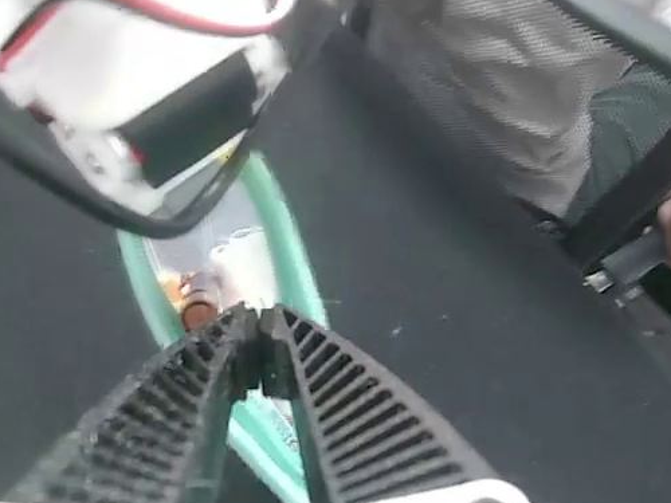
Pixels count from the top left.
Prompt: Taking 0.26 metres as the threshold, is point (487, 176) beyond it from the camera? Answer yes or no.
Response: Yes

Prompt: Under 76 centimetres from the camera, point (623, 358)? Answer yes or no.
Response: Yes

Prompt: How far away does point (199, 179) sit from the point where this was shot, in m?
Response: 0.149 metres

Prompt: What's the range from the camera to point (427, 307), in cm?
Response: 42.4 centimetres

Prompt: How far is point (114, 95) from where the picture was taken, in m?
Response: 0.123 metres

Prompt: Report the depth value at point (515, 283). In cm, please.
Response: 46.6 centimetres

